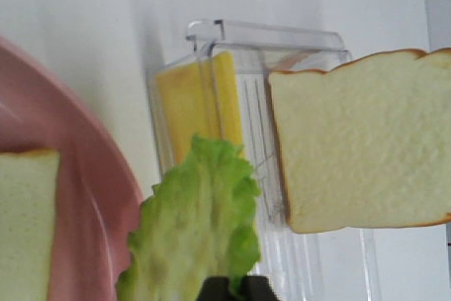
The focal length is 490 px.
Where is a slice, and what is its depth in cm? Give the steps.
Position in the image: (396, 138)
Opposite edges: (383, 53), (407, 226)
Apparent size = √((407 - 383)² + (226 - 53)²) = 175 px
Real size ≈ 10.0 cm
Depth = focal length × real size / apparent size = 490 × 10.0 / 175 = 28.0 cm
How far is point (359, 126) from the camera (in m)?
0.29
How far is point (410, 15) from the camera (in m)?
0.51
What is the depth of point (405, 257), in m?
0.49
